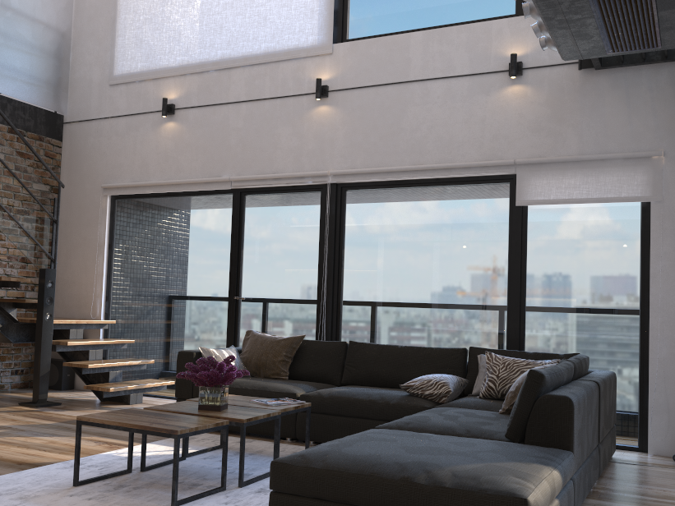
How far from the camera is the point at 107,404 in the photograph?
653 cm

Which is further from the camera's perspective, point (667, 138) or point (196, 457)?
point (667, 138)

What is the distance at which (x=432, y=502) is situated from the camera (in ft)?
8.25

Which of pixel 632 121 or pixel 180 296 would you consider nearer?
pixel 632 121

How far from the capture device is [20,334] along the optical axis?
6.84 meters

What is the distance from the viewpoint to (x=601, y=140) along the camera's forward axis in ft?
18.0

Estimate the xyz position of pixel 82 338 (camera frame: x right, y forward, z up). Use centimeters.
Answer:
(-250, 709, -84)

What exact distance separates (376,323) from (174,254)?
7.42 ft

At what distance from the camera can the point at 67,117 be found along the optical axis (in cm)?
792

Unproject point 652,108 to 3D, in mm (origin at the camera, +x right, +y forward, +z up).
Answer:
(2271, 5342, 1046)

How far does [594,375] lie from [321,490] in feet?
8.15

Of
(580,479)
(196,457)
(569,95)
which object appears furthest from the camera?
(569,95)

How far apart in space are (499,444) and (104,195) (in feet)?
18.3

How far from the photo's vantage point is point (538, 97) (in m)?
5.71

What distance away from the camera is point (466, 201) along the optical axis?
19.6 ft

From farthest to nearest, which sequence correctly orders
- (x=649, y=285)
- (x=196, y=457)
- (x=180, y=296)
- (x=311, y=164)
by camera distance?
(x=180, y=296), (x=311, y=164), (x=649, y=285), (x=196, y=457)

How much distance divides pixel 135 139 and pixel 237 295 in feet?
6.68

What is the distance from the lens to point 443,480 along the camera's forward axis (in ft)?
8.38

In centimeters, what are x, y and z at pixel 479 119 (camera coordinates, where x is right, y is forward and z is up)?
(114, 590, 107)

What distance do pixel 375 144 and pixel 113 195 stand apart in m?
3.01

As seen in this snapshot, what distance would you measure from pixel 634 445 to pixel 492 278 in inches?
62.4

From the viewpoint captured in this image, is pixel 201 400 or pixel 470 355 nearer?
pixel 201 400

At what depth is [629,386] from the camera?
5322mm
